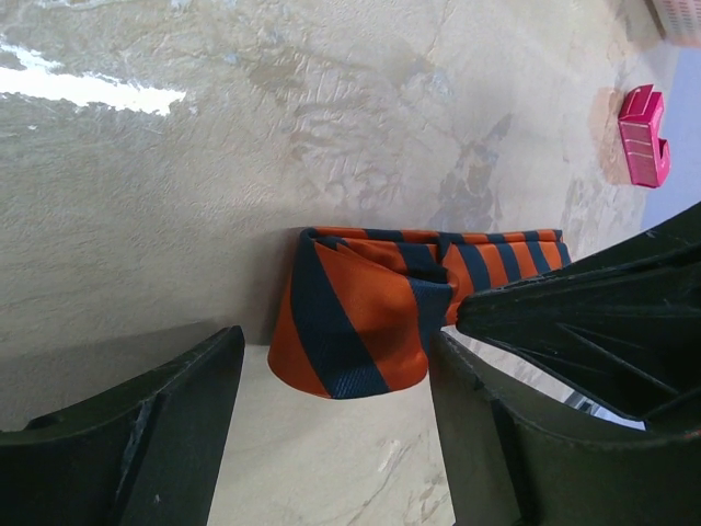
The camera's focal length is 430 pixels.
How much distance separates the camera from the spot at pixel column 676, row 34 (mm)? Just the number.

495

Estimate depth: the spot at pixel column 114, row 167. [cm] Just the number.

11.9

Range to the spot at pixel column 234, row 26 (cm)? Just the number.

13.5

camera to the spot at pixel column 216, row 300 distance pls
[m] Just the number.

0.152

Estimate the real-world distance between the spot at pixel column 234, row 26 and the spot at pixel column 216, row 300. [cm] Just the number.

9.1

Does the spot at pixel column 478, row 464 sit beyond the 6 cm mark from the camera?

yes

